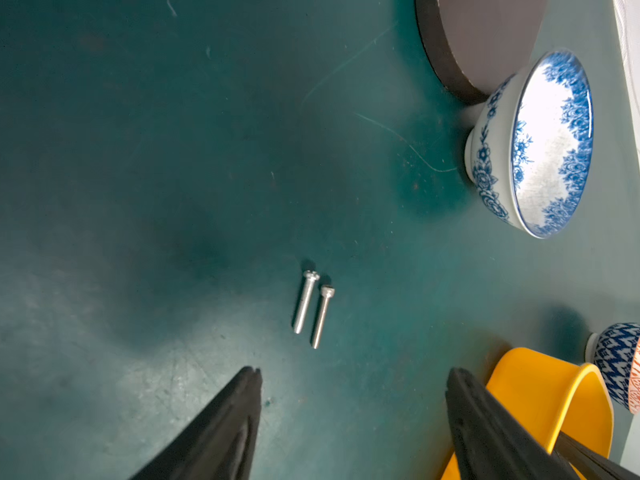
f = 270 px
**Question:** Give the along-axis distance from the fingertip plane to the screw at (309,275). A rough figure will do. Tell me briefly.
**Answer:** About 6 cm.

**Question:** Which direction, left or right, aligns the end effector with the screw at (309,275)? Tell me briefly.
**Answer:** Left, as far as I can tell.

